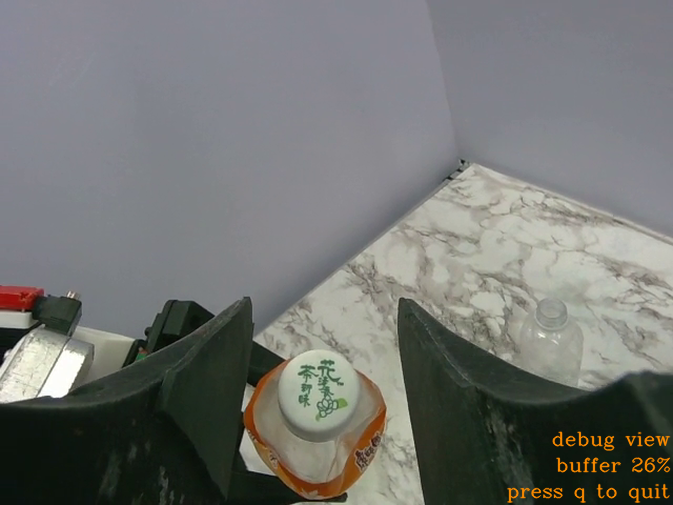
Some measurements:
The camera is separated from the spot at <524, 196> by 0.783 m.
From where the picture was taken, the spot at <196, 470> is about 0.092 m away.
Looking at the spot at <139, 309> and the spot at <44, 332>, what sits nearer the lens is the spot at <44, 332>.
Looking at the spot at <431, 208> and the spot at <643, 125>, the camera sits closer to the spot at <643, 125>.
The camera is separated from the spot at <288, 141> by 0.681 m.
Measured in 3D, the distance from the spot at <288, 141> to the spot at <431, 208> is 0.334 m.
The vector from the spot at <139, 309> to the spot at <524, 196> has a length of 0.716 m.
